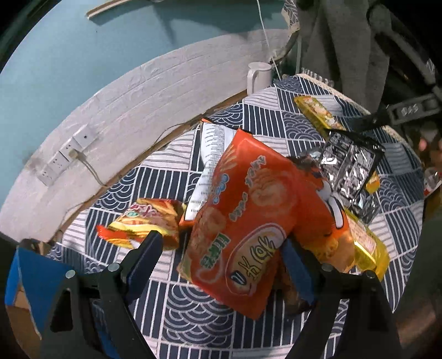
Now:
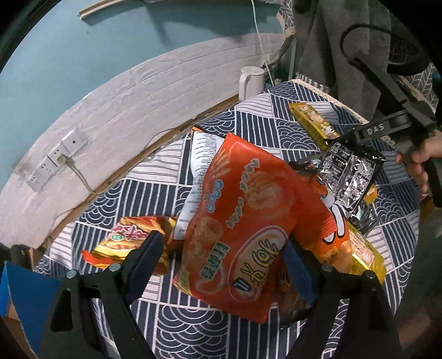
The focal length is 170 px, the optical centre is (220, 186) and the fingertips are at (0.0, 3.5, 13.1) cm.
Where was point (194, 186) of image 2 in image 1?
[205, 171]
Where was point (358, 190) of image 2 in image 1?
[358, 179]
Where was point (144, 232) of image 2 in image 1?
[158, 212]
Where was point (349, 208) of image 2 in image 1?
[349, 197]
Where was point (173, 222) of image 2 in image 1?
[184, 206]
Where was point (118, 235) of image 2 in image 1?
[134, 212]
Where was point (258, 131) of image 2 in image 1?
[264, 122]
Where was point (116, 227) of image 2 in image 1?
[132, 206]
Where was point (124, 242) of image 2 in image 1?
[139, 218]
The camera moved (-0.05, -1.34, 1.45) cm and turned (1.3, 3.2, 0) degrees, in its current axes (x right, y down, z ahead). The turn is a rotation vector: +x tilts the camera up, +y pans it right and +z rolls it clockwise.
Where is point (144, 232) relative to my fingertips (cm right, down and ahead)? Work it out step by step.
Same point in image 1: (158, 212)
Lens distortion: too large to triangulate
Estimated depth ≈ 13.7 cm
Right of the camera ≈ -6.7 cm
Down from the camera ≈ 4.1 cm
From the fingertips = (right, down, depth) − fingertips = (-6.7, 4.1, 13.7) − (0.0, 3.5, 13.1) = (-6.7, 0.6, 0.6) cm
If I closed now, would that point be between the fingertips? no
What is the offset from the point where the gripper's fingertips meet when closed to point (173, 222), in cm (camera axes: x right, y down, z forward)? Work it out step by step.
Same point in image 1: (184, 206)
Lens distortion: too large to triangulate
Estimated depth ≈ 16.7 cm
Right of the camera ≈ -4.8 cm
Down from the camera ≈ 3.7 cm
From the fingertips = (right, down, depth) − fingertips = (-4.8, 3.7, 16.7) − (0.0, 3.5, 13.1) = (-4.8, 0.2, 3.6) cm
If I closed now, would that point be between the fingertips? no
